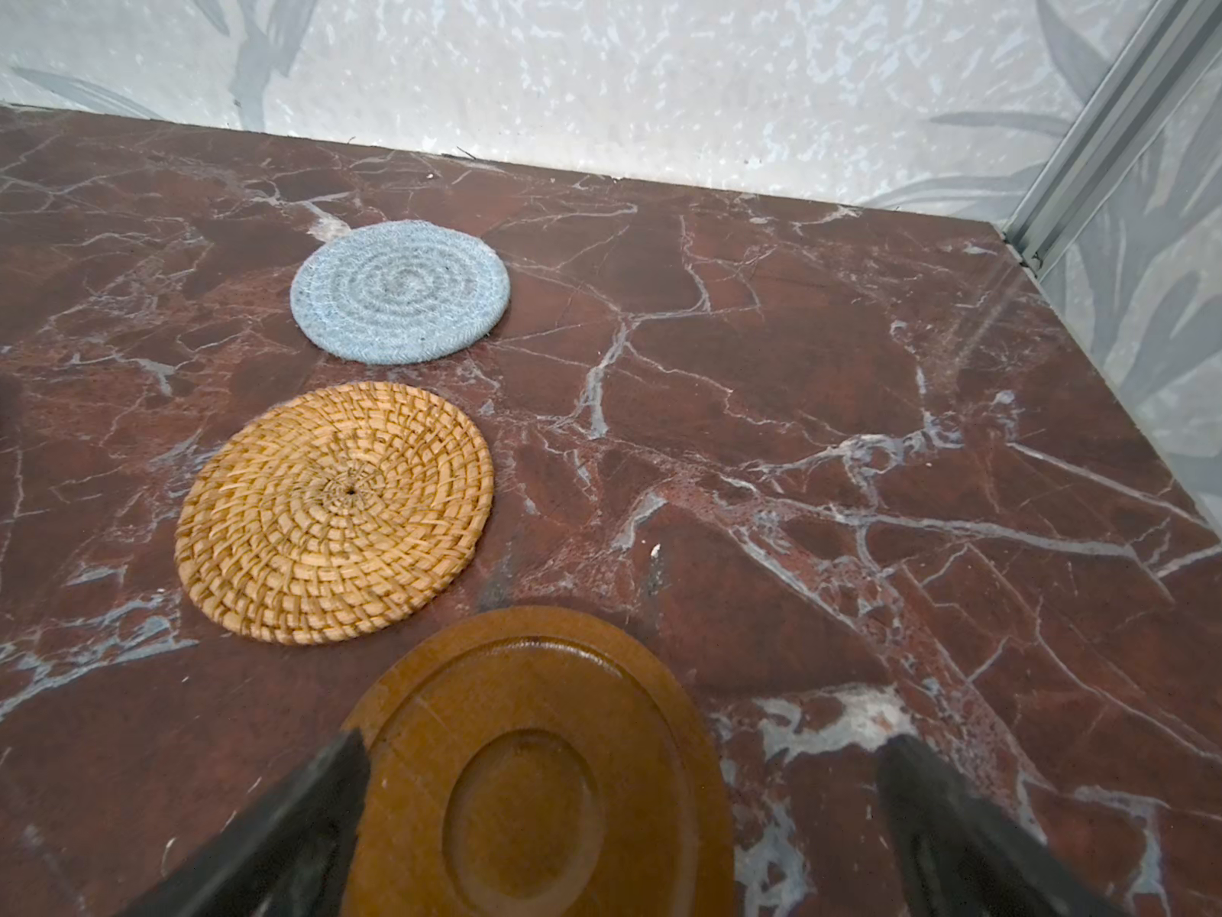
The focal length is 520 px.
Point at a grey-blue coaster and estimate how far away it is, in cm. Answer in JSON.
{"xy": [402, 291], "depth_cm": 26.1}
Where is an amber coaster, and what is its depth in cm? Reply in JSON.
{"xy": [544, 800], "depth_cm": 13.9}
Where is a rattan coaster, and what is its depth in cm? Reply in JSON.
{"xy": [336, 507], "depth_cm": 18.8}
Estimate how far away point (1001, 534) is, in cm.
21.3
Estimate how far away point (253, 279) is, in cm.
26.6
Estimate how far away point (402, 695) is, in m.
0.15
